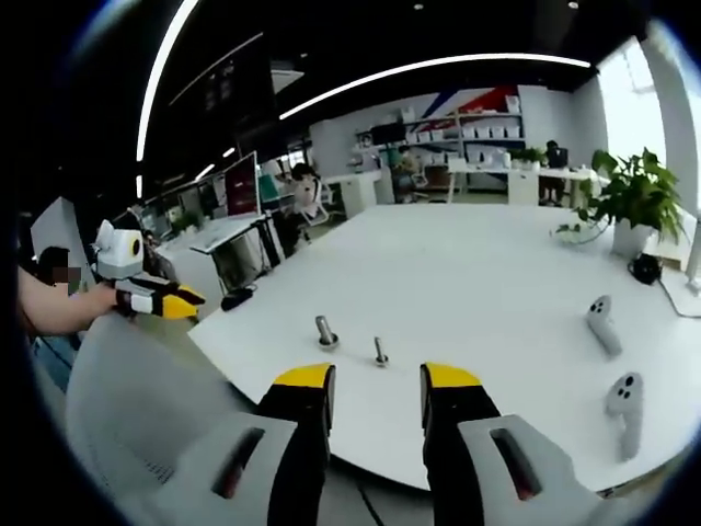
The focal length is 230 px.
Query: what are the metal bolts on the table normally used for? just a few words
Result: fastening parts together
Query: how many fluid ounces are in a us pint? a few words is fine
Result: 16 us fluid ounces
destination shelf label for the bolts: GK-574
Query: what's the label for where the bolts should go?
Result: the bolts should go to the shelf labelled GK-574.
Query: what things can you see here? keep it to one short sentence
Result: there's a white table with two metal bolts, two grey handheld controllers and a potted plant, plus shelves and people in the background.
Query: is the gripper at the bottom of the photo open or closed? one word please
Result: open
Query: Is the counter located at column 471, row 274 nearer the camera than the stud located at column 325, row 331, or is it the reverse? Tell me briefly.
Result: It's the stud.
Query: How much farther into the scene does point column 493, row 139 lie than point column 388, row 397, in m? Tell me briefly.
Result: About 3.847 metres.
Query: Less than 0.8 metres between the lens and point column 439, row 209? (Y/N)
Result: N.
